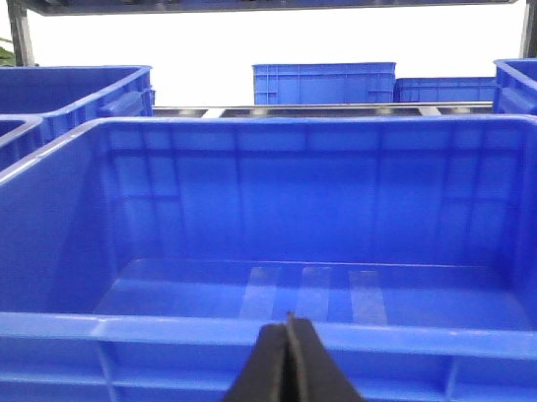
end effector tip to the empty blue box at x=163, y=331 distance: 86 mm.
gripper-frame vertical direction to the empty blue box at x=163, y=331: Down.
